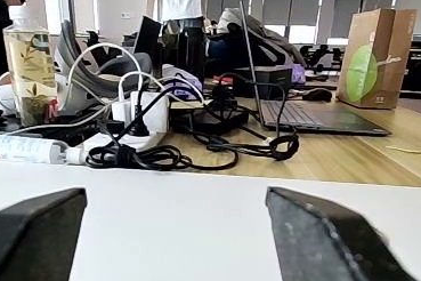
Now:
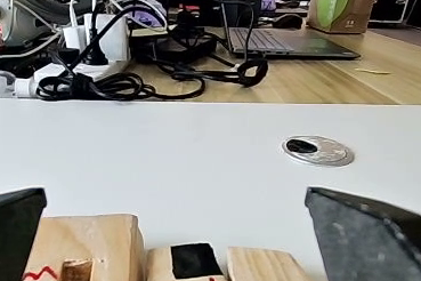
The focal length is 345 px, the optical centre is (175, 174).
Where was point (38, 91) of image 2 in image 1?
[87, 159]
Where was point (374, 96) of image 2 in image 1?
[406, 176]
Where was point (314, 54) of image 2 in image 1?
[344, 129]
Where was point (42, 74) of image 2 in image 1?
[91, 144]
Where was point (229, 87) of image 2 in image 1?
[262, 160]
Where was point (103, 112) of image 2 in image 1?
[144, 182]
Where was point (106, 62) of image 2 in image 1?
[148, 133]
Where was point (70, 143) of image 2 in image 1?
[114, 211]
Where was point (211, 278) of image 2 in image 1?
out of view
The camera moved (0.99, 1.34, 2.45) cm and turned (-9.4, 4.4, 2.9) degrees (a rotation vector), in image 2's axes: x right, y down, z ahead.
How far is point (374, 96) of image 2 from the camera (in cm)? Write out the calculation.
In image 1: (406, 176)
Lens distortion: small
Without the rotation = (406, 176) rotated by (9.4, -4.4, -2.9) degrees = (371, 109)
Disparity in y = 109 - 96 = 13 px
Pixels from centre = 109 - 174 = -65 px
Depth = (focal length * move down - pixels from centre * move ahead) / disparity = (345 * 1.34 - (-65) * 2.45) / 13 = (462.3 - (-159.25)) / 13 = 621.55 / 13 = 47.8 cm
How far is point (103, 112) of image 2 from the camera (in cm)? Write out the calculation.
In image 1: (144, 182)
Lens distortion: small
Without the rotation = (144, 182) rotated by (9.4, -4.4, -2.9) degrees = (116, 127)
Disparity in y = 127 - 112 = 15 px
Pixels from centre = 127 - 174 = -47 px
Depth = (focal length * move down - pixels from centre * move ahead) / disparity = (345 * 1.34 - (-47) * 2.45) / 15 = (462.3 - (-115.15)) / 15 = 577.45 / 15 = 38.5 cm
